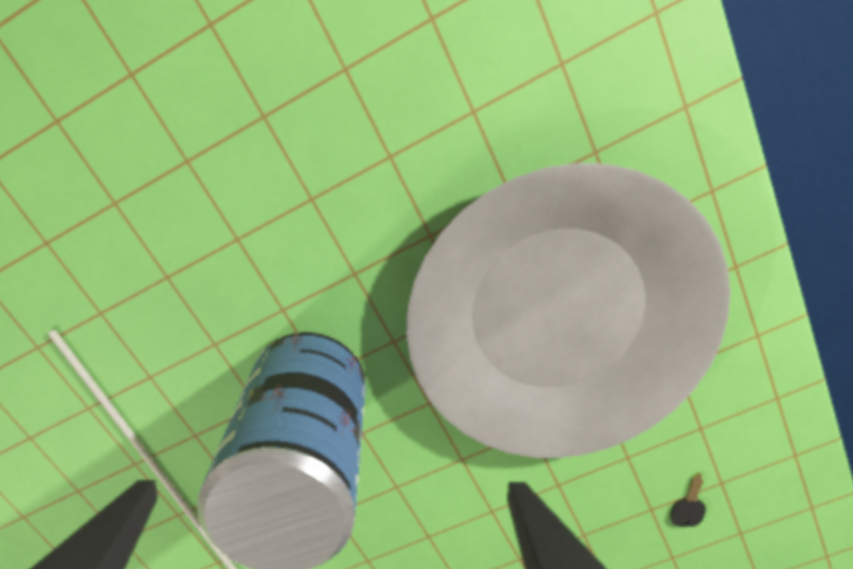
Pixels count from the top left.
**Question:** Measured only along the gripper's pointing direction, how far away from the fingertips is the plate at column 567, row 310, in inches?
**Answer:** 8.4 inches ahead.

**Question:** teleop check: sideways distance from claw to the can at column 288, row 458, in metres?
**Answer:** Something like 0.026 metres to the left.

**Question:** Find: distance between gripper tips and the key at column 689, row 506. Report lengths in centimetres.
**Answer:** Estimated at 34.6 centimetres.

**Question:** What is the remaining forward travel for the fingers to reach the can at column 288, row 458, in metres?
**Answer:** About 0.099 metres, forward only.

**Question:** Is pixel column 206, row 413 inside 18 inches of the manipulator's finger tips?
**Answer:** Yes

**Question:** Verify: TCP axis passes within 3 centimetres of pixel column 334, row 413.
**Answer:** No

